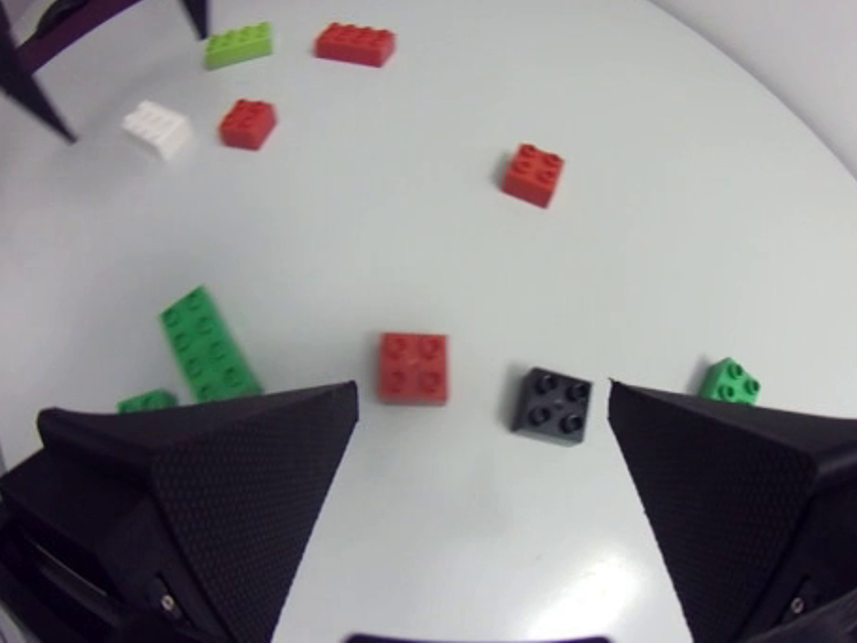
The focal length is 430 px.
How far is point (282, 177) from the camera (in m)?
0.248
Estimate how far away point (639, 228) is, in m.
0.279
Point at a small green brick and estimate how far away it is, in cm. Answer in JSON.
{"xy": [728, 380], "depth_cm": 21.5}
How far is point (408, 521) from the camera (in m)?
0.174
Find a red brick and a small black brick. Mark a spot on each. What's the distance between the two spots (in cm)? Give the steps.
Red brick: at (412, 365), depth ≈ 19.0 cm
Small black brick: at (559, 405), depth ≈ 19.4 cm
Gap across the image ≈ 7.0 cm
Depth gap = 19.4 − 19.0 = 0.4 cm
Total distance = √(gap across the image² + depth gap²) = √(7.0² + 0.4²) = 7.0 cm
